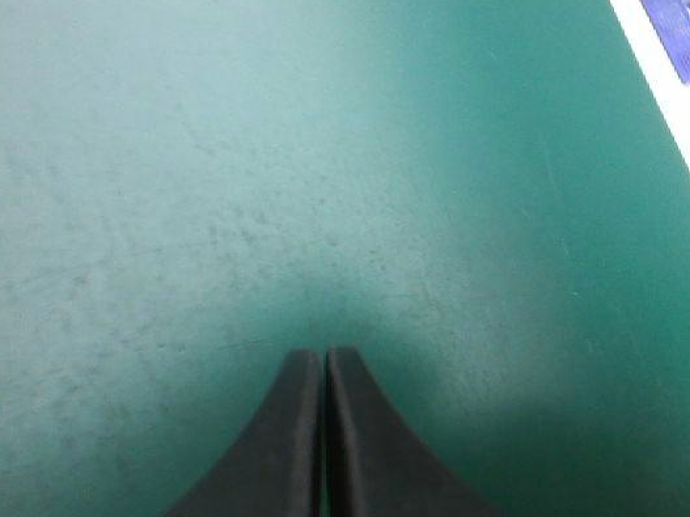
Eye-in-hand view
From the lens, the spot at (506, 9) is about 62 cm away.
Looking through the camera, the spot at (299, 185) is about 38 cm away.
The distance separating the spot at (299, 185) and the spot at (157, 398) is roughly 15 cm.
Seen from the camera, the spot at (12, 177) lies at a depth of 27 cm.
